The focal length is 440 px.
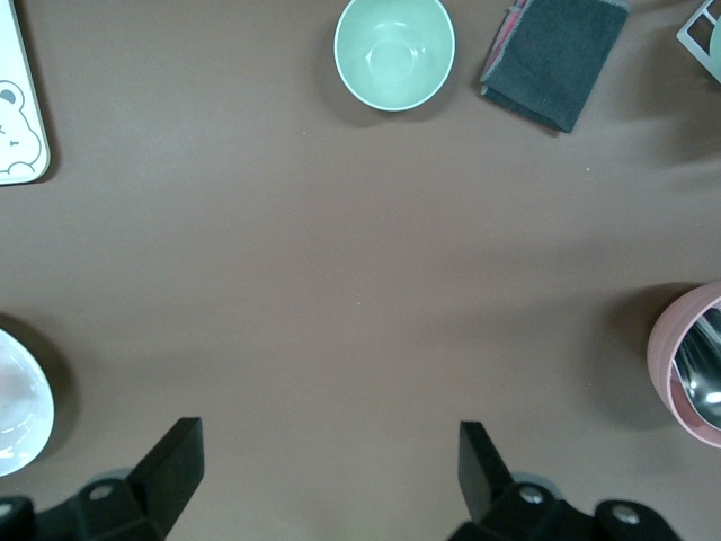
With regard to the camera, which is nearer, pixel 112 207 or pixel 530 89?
pixel 530 89

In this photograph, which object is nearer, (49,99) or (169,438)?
(169,438)

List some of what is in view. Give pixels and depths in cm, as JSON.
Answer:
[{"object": "pink bowl", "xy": [666, 351], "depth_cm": 47.6}]

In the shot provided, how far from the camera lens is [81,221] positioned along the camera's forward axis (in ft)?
1.709

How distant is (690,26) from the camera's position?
0.475 m

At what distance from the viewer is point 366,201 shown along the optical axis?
0.514m

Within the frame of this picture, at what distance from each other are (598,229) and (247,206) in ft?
1.380

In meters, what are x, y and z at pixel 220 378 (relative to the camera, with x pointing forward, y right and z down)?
(0.562, -0.185, 0.137)

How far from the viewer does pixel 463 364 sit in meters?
0.556

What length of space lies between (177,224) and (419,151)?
0.300 metres

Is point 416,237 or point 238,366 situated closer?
point 416,237

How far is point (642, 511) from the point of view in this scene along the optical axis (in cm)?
9.5

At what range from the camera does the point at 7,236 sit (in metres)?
0.526

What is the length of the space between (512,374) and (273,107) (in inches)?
17.24

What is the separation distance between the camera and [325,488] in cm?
59.4

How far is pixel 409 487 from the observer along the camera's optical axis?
0.593 metres

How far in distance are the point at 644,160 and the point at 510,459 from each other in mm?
411

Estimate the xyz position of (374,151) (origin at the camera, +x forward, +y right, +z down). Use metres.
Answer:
(0.503, 0.013, -0.139)
